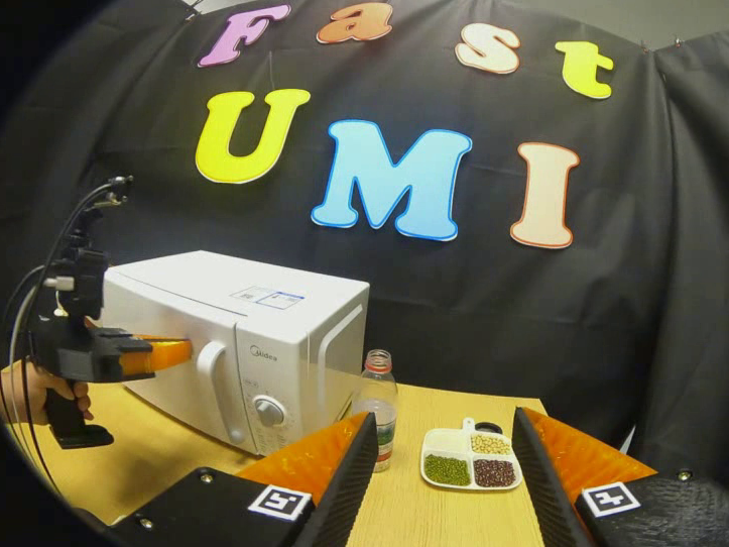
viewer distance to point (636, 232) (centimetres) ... 59
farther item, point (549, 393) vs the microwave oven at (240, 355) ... point (549, 393)
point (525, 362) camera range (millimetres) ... 713
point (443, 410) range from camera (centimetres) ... 59
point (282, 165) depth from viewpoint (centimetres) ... 80
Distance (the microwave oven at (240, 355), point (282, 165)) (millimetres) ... 622
